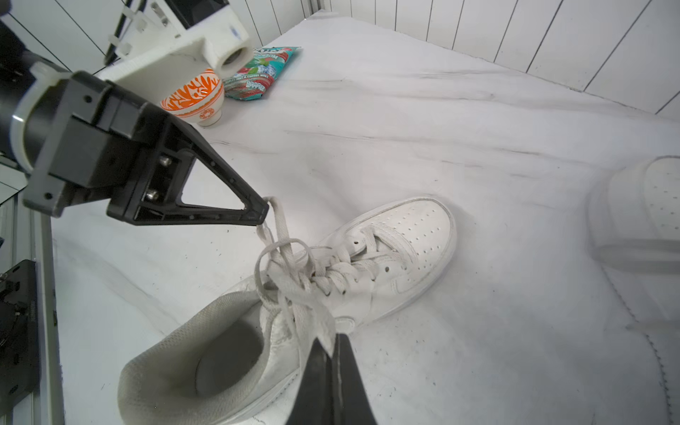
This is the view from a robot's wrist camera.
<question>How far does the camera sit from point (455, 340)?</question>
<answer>roughly 21.5 cm</answer>
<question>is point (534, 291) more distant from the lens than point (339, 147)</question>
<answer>nope</answer>
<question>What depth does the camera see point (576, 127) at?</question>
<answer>roughly 29.4 cm</answer>
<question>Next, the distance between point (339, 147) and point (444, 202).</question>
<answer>roughly 16.5 cm</answer>
